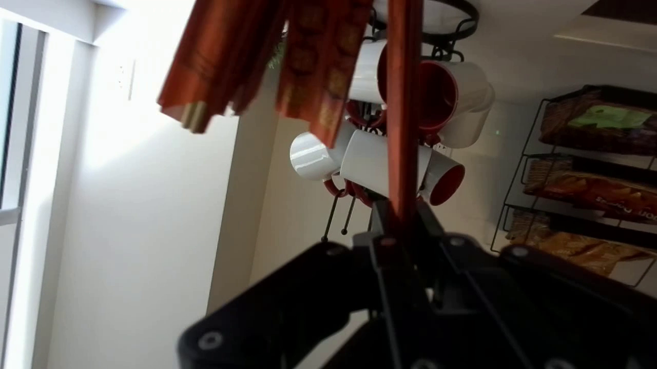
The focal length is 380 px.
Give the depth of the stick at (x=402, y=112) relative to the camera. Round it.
The stick at (x=402, y=112) sits about 0.14 m away.

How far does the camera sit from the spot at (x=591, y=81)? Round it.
About 0.79 m from the camera.

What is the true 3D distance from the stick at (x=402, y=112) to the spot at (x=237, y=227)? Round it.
About 1.07 m apart.

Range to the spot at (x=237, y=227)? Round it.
Roughly 1.15 m from the viewpoint.

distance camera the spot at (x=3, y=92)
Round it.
Depth: 1.01 m.

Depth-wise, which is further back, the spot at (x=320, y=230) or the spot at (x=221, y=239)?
The spot at (x=320, y=230), by depth.

